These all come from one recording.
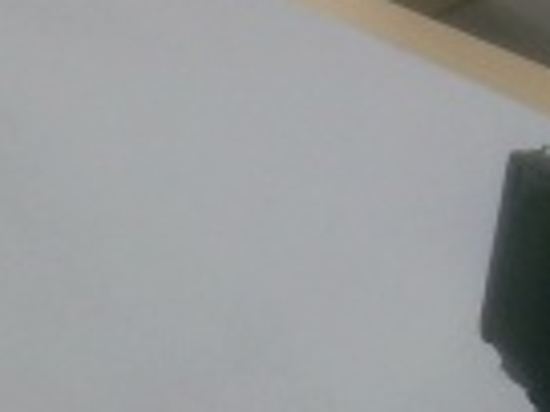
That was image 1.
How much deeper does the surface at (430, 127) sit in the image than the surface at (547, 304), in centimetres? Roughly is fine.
33 cm
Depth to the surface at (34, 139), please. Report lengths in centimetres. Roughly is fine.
36 cm
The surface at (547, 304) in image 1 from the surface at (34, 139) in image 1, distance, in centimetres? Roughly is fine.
29 cm
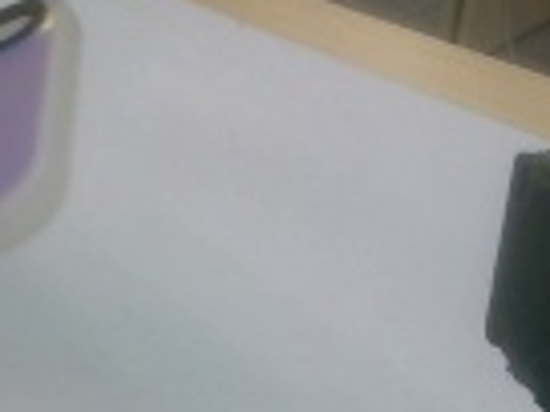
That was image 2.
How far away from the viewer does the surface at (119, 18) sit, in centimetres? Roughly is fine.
51 cm
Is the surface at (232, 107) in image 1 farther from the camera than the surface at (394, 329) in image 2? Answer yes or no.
yes
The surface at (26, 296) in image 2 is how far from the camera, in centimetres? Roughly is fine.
31 cm
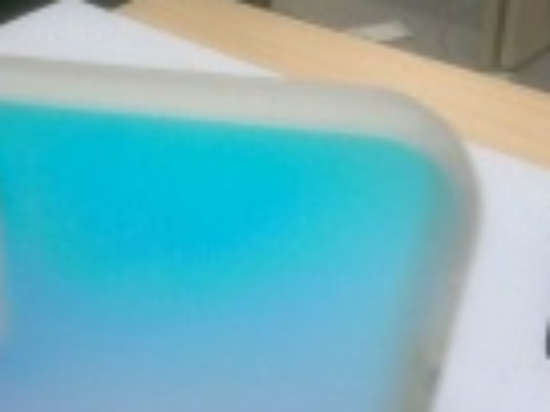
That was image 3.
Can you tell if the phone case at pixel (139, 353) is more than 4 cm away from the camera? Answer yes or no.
yes
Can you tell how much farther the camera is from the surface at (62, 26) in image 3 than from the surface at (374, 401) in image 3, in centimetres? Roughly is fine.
46 cm
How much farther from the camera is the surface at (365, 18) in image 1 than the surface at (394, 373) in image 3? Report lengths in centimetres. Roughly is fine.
48 cm
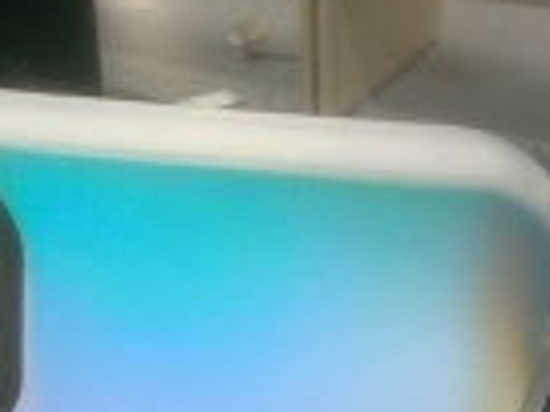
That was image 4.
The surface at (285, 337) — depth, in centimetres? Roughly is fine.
8 cm
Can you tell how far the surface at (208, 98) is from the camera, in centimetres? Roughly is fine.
207 cm
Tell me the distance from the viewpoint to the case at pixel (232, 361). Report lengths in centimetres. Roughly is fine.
8 cm
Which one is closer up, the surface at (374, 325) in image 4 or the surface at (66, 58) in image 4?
the surface at (374, 325) in image 4
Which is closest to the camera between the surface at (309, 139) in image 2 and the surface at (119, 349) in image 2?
the surface at (119, 349) in image 2
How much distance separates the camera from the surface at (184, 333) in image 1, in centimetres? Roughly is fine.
29 cm
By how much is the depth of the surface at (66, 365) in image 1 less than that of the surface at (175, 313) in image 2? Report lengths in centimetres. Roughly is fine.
5 cm
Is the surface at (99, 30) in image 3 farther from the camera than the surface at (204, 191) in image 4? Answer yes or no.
yes
